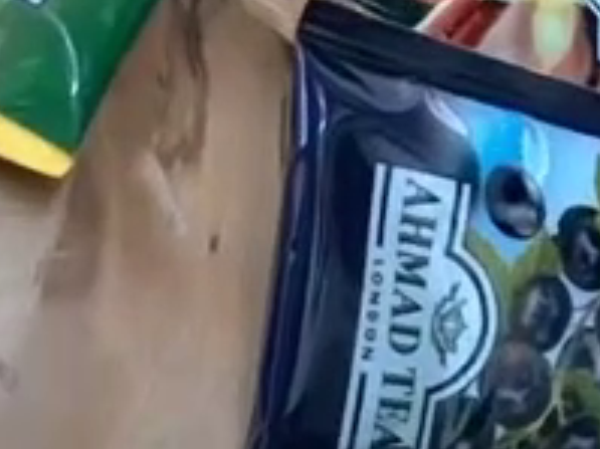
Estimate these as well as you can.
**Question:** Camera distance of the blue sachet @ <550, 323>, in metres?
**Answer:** Seen from the camera, the blue sachet @ <550, 323> lies at a depth of 0.14 metres.

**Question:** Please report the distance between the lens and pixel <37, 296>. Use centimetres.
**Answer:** The range from the camera to pixel <37, 296> is 13 centimetres.

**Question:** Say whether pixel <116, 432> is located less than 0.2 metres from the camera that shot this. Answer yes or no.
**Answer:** yes

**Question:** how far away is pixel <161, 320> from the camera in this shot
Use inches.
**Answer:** Seen from the camera, pixel <161, 320> lies at a depth of 5 inches.

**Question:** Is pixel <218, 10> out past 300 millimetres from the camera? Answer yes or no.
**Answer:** no

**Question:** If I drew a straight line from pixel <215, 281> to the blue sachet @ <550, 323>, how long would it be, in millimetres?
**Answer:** In the real scene, pixel <215, 281> and the blue sachet @ <550, 323> are separated by 50 millimetres, point to point.

